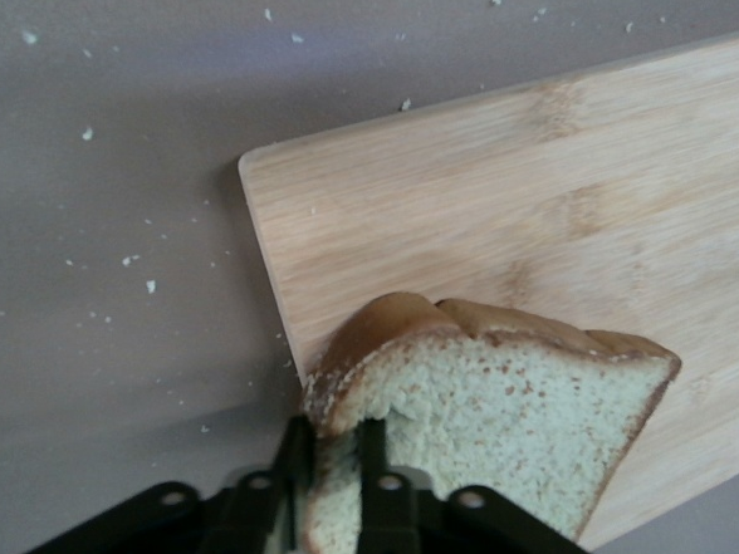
closest between the spot at 700,224 and the bread slice located at 494,439: the bread slice located at 494,439
Euclidean the cutting board located at 569,245–the bread slice located at 494,439: 7 cm
the cutting board located at 569,245 observed depth: 17 cm
lens-to-spot at 512,21 distance: 15 cm
range to the spot at 13,152: 12 cm
the spot at 691,383 depth value: 23 cm
measured depth of the spot at 568,343: 16 cm
